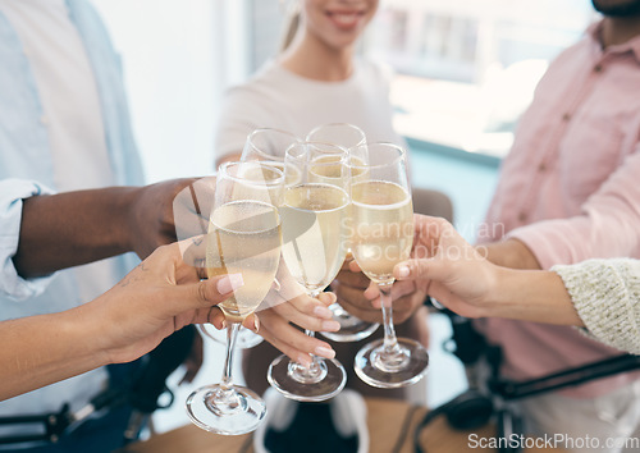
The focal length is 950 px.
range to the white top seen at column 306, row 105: 191.8 cm
